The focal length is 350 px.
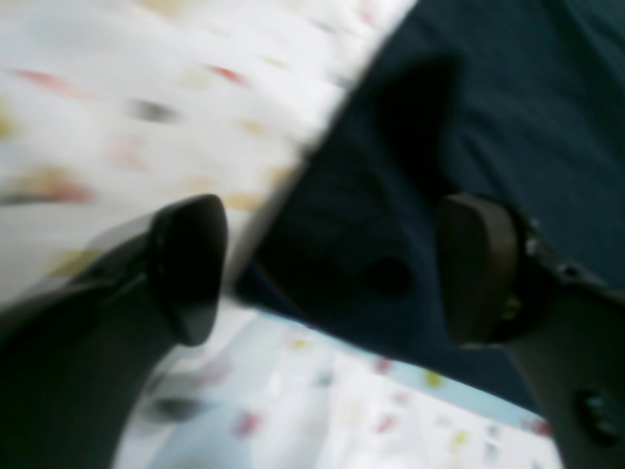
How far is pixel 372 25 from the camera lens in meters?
0.157

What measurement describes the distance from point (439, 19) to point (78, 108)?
16.0 cm

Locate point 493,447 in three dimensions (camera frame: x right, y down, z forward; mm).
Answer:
(84, 99, 156)

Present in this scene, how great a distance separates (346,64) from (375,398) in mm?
137

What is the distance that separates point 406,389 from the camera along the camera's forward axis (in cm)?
14.2

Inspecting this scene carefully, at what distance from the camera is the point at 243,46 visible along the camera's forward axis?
131 millimetres

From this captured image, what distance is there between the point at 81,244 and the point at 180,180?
0.033 metres

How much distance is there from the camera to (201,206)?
0.092 meters

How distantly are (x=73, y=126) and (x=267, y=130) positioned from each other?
58mm

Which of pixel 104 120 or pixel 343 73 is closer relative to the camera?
pixel 104 120

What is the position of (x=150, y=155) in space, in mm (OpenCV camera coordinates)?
(-50, -24, 114)

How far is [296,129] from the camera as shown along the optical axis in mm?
136

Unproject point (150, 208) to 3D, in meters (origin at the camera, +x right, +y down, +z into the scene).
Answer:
(-0.049, -0.008, 0.112)

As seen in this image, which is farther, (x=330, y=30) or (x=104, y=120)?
(x=330, y=30)

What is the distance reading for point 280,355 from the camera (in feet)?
0.405

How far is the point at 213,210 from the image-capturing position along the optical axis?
0.097m

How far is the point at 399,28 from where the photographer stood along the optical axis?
0.530ft

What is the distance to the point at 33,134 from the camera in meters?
0.101

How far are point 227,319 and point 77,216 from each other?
5.2 cm

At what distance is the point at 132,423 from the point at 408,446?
102 mm

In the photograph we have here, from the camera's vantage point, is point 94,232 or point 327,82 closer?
point 94,232
